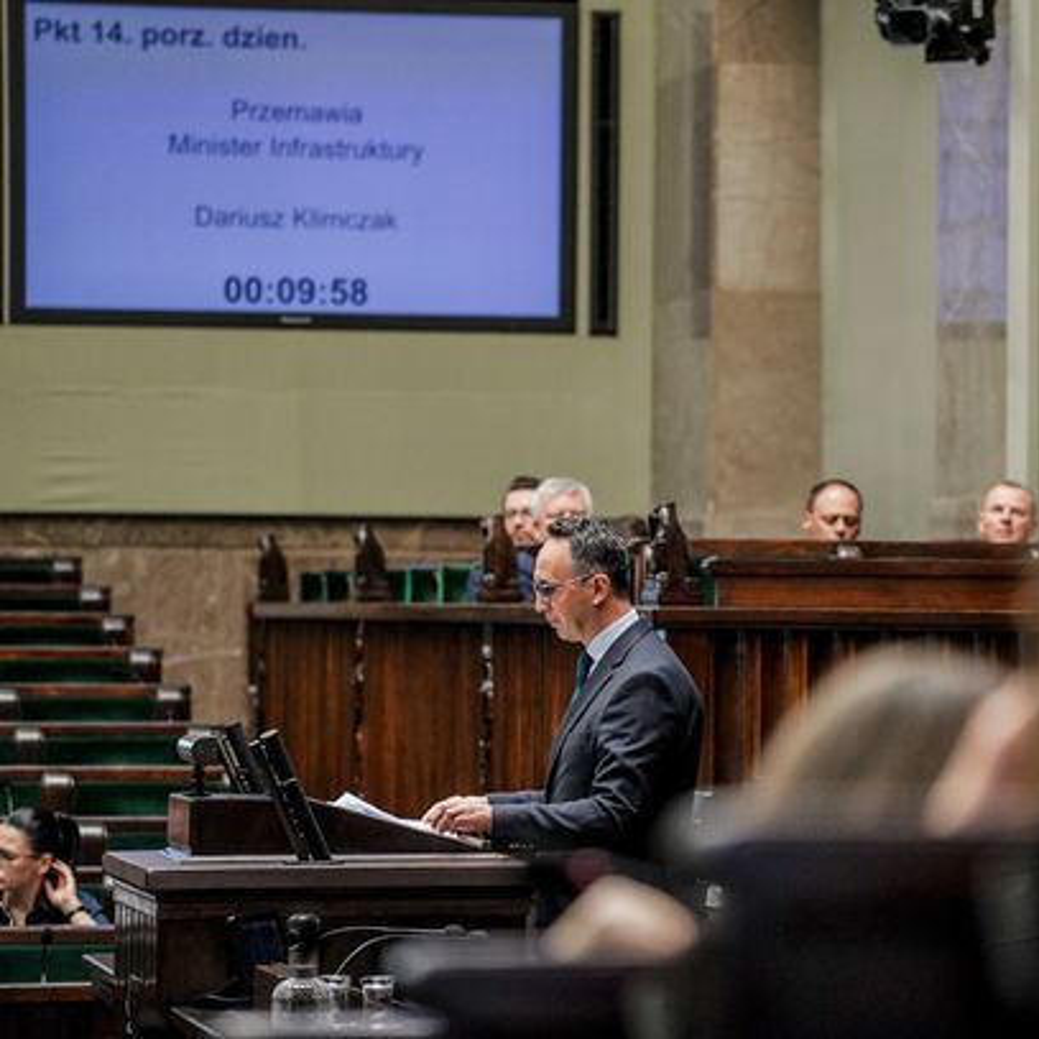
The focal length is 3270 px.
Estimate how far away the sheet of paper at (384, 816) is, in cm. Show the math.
Edges: (337, 798), (479, 848)
Actual span ≈ 33.8 cm
Span in pixels = √((479 - 337)² + (848 - 798)²) = 151 px
Distance from the camera = focal length · actual span / span in pixels = 3270 · 33.8 / 151 = 732.0 cm
